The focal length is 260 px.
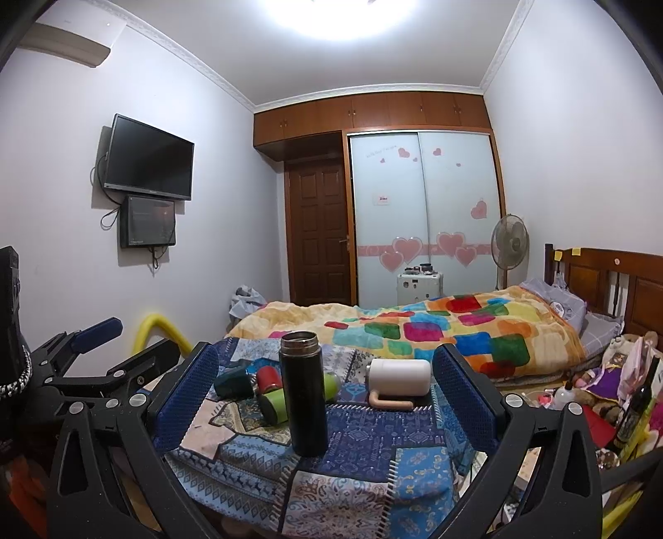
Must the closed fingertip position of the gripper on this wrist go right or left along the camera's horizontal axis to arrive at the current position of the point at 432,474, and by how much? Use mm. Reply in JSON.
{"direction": "right", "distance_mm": 157}

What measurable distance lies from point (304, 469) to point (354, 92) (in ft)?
9.382

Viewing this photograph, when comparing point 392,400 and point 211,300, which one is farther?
point 211,300

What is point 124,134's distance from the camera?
0.909 meters

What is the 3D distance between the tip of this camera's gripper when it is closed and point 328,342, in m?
0.771

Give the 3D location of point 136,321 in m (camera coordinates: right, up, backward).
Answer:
(-1.074, -0.266, -1.162)

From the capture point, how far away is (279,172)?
3.128 meters

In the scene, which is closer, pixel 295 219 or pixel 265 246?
pixel 265 246

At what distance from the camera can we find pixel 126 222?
41.26 inches

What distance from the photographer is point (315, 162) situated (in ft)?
9.889

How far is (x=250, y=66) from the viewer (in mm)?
1611

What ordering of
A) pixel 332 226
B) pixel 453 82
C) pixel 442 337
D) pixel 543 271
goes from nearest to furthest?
pixel 442 337 < pixel 543 271 < pixel 453 82 < pixel 332 226

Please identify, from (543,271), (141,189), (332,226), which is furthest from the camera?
(332,226)

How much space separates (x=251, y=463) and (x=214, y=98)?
2511mm

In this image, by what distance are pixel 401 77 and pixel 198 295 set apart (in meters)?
2.686

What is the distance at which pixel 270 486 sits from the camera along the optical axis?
10.95 inches

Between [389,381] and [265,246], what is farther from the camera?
[265,246]

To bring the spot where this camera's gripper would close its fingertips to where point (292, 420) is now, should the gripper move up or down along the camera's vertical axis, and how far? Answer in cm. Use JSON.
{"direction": "down", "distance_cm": 18.4}

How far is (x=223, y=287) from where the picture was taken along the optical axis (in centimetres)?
205.2

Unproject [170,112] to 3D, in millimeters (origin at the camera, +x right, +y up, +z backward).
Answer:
(-1077, 1139, -1290)

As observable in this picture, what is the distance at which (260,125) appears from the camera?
246.0cm

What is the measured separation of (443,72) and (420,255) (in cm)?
186.0

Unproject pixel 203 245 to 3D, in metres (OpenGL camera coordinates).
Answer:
(-0.927, 0.227, -1.805)

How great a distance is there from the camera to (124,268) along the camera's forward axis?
3.621 ft

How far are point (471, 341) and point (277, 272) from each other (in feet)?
8.511

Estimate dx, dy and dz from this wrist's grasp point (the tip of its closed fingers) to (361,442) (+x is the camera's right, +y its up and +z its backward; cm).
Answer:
(6.2, -24.9, -23.9)

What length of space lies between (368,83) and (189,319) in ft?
8.841
